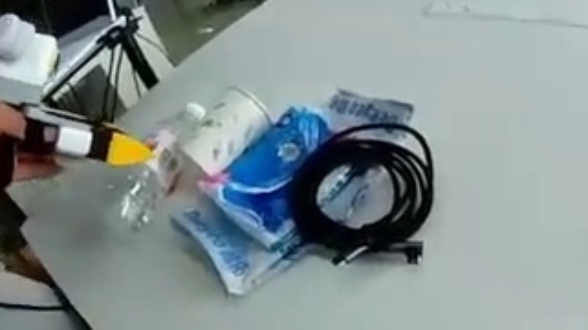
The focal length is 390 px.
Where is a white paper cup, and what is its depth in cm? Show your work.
Pixel: (237, 118)
Endpoints: (194, 167), (256, 99)
Apparent span = sqrt((256 - 194)^2 + (167 - 99)^2) = 92 px
Physical span ≈ 8.5 cm
Distance = focal length * physical span / apparent span = 390 * 8.5 / 92 = 36.0 cm
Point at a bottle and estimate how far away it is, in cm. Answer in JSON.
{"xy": [152, 180], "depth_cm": 35.4}
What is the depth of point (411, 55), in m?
0.450
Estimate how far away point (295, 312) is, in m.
0.245
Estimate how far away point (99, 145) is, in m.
0.289
